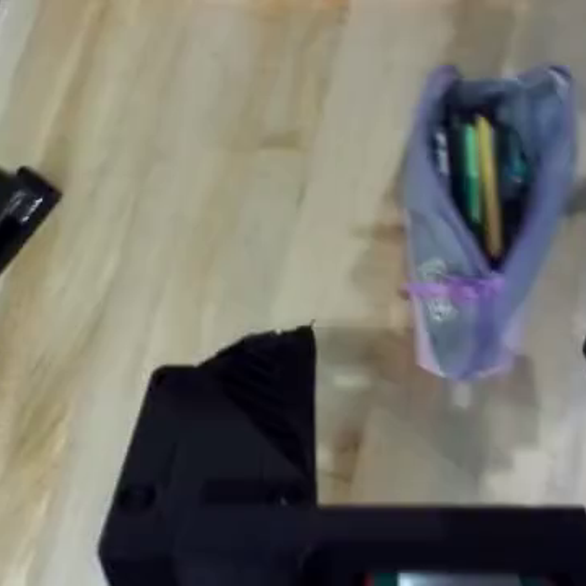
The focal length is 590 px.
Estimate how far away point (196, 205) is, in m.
0.489
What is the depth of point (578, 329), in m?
0.445
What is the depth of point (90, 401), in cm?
47.3
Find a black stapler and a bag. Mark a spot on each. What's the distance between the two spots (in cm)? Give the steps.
Black stapler: pixel (2, 204), depth ~ 46.0 cm
Bag: pixel (469, 295), depth ~ 36.6 cm
Gap across the image ~ 34.6 cm
Depth gap = 46.0 - 36.6 = 9.4 cm
Distance = sqrt(gap across the image**2 + depth gap**2) = sqrt(34.6**2 + 9.4**2) = 35.9 cm
